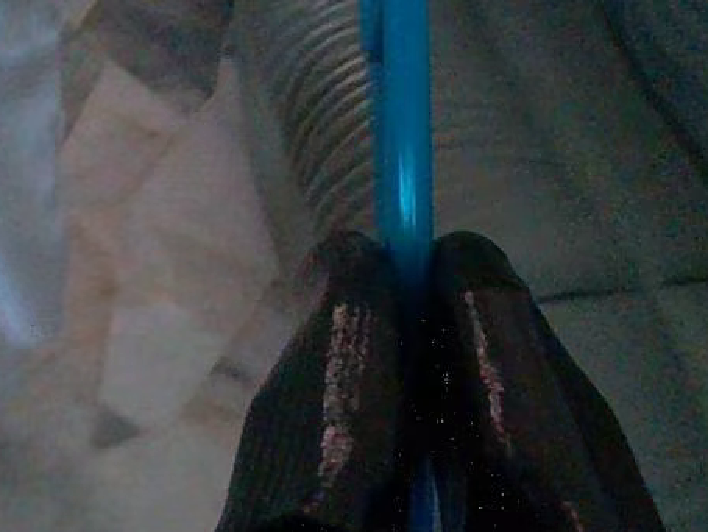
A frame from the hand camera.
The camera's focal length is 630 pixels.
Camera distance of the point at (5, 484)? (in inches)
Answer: The camera is 25.4 inches from the point at (5, 484).
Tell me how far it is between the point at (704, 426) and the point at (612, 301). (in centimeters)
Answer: roughly 11.5 centimeters
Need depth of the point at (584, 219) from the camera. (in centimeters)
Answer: The camera is 52.5 centimeters from the point at (584, 219).
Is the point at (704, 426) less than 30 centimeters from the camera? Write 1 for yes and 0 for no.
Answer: 0
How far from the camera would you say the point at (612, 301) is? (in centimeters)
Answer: Depth: 49.7 centimeters.
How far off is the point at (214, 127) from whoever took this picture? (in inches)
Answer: Roughly 36.6 inches from the viewpoint.
